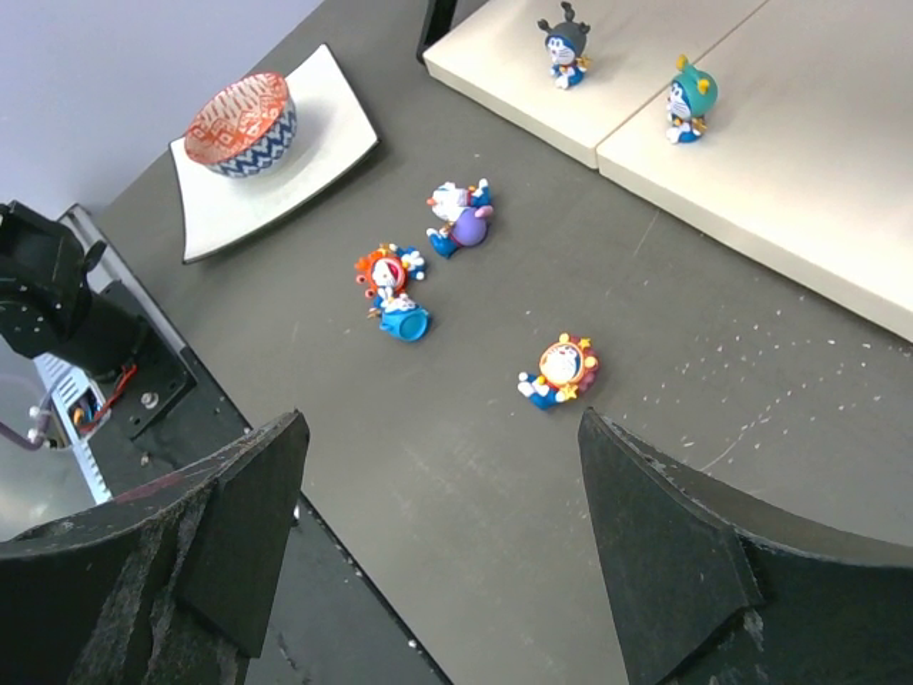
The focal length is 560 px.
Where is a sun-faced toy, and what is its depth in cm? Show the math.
Position in the image: (568, 364)
Opposite edges: (532, 402), (590, 345)
Apparent size = √((590 − 532)² + (402 − 345)²) = 81 px
True size ≈ 4.8 cm
Distance from the camera = focal length × true size / apparent size = 560 × 4.8 / 81 = 33.2 cm
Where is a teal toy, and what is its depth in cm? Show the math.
Position in the image: (692, 92)
Opposite edges: (679, 142), (700, 71)
Apparent size = √((700 − 679)² + (142 − 71)²) = 74 px
True size ≈ 4.5 cm
Distance from the camera = focal length × true size / apparent size = 560 × 4.5 / 74 = 34.1 cm
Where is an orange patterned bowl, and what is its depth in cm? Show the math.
Position in the image: (246, 127)
Opposite edges: (188, 157), (294, 104)
Apparent size = √((294 − 188)² + (157 − 104)²) = 119 px
True size ≈ 11.5 cm
Distance from the camera = focal length × true size / apparent size = 560 × 11.5 / 119 = 54.1 cm
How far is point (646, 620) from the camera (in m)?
0.10
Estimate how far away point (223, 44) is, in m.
0.70
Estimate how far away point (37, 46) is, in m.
0.59
